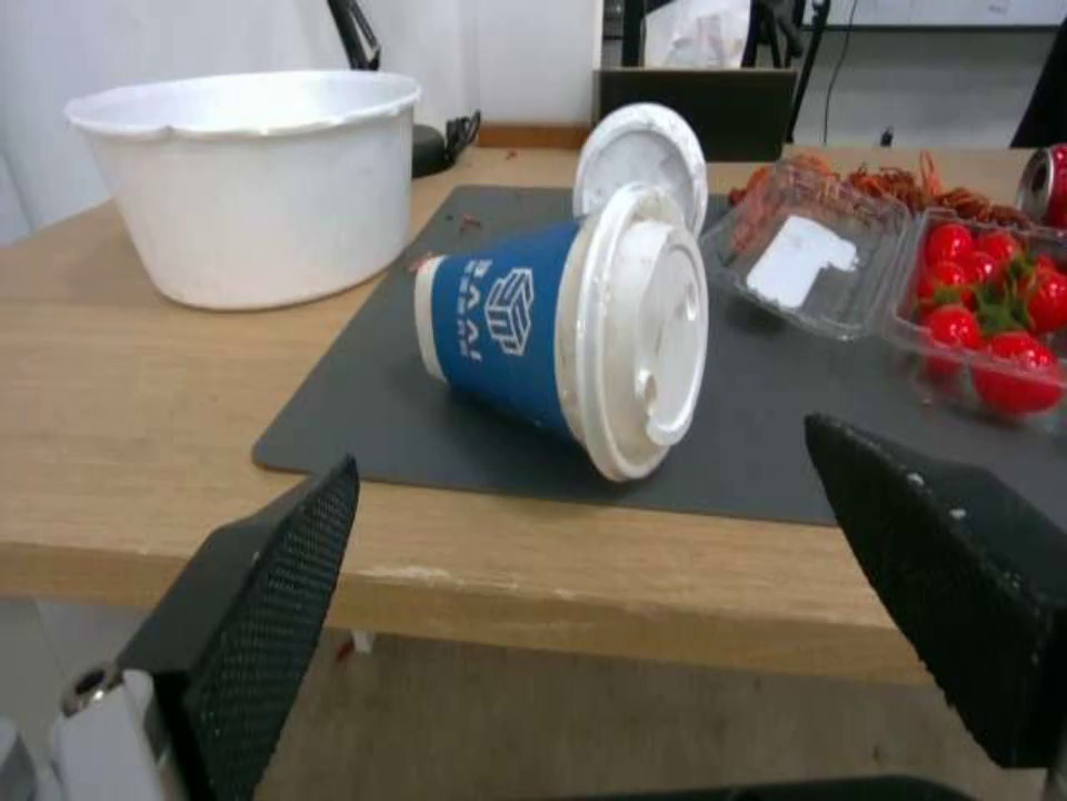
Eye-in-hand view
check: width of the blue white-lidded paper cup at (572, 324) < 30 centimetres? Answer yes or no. Yes.
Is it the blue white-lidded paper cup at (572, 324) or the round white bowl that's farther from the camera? The round white bowl.
